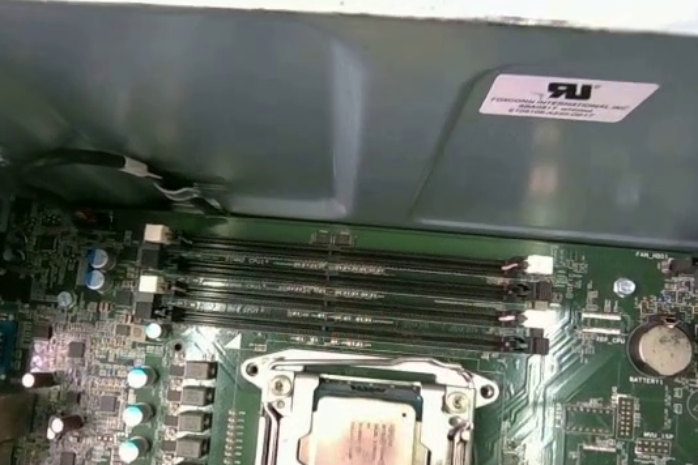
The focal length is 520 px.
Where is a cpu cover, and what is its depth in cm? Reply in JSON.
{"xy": [272, 429], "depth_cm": 20.3}
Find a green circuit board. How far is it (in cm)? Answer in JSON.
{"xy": [594, 421], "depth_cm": 20.3}
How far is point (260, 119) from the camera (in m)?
0.13
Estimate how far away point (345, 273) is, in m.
0.21
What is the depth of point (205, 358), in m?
0.21
